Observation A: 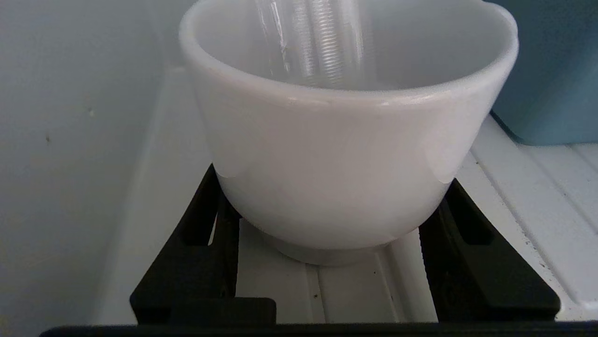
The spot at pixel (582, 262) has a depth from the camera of 11.6 cm.
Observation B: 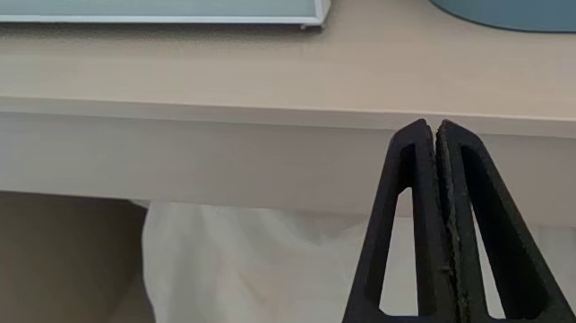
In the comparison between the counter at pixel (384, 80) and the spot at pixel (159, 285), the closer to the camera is the counter at pixel (384, 80).
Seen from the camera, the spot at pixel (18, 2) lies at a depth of 51.3 cm.
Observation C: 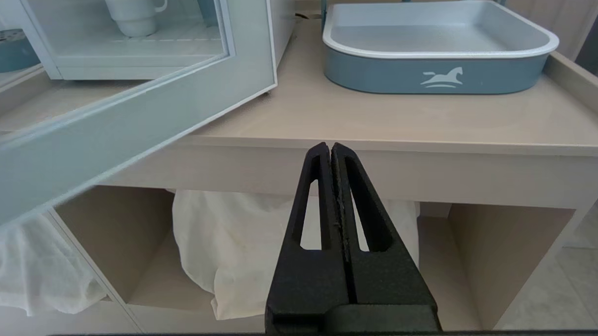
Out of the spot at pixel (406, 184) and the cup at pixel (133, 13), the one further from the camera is the cup at pixel (133, 13).
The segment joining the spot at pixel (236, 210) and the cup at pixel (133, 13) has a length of 38.9 cm.
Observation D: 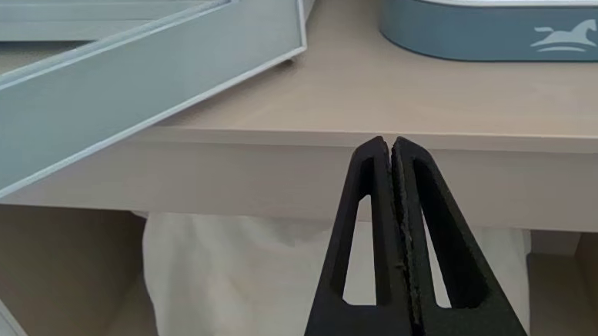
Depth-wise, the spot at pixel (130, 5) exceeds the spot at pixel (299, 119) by 10.7 cm.
